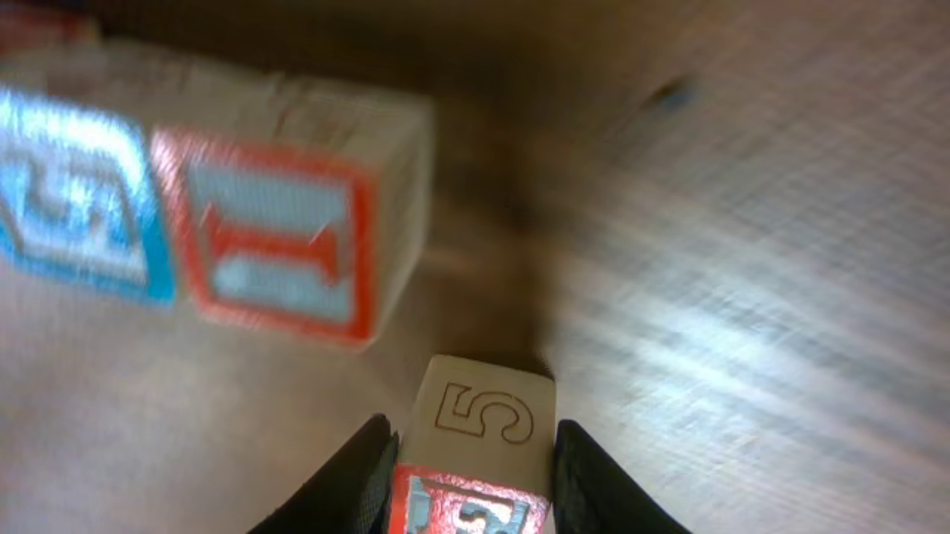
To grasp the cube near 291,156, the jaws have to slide left.
